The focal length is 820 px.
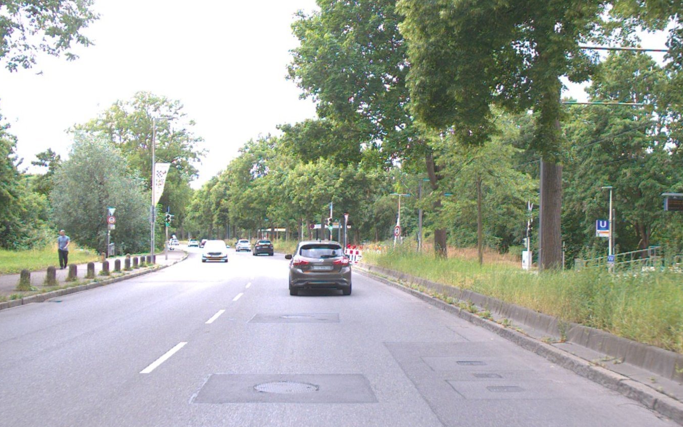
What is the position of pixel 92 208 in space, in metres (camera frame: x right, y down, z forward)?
(-22.07, -0.37, 72.98)

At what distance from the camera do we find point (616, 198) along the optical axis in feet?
182

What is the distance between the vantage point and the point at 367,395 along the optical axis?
8.15 m

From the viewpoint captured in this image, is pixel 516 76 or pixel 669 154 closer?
pixel 516 76

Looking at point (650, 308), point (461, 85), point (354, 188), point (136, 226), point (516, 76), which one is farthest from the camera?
point (136, 226)

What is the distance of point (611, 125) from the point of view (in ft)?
180

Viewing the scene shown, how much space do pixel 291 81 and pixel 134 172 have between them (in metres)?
44.8

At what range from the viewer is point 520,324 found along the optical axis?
43.7 feet

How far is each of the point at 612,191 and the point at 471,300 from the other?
3350 centimetres

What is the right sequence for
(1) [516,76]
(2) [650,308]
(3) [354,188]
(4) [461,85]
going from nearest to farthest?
(2) [650,308]
(4) [461,85]
(1) [516,76]
(3) [354,188]

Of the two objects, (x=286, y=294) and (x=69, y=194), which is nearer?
(x=286, y=294)

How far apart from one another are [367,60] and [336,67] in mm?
1909

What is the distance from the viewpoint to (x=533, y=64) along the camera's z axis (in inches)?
839

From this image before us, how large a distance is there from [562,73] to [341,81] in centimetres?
1507

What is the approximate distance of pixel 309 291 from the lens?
22.6m

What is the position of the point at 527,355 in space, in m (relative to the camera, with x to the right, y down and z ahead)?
(2.56, 1.85, 11.21)

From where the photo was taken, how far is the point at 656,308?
9.15 metres

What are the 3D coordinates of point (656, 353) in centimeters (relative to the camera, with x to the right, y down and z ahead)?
(336, 142, 866)

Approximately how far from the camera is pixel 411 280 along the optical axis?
2679 cm

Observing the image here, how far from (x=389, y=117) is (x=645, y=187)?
28.2 metres

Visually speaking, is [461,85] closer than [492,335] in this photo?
No

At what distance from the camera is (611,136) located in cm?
5441

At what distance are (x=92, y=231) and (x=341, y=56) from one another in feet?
157
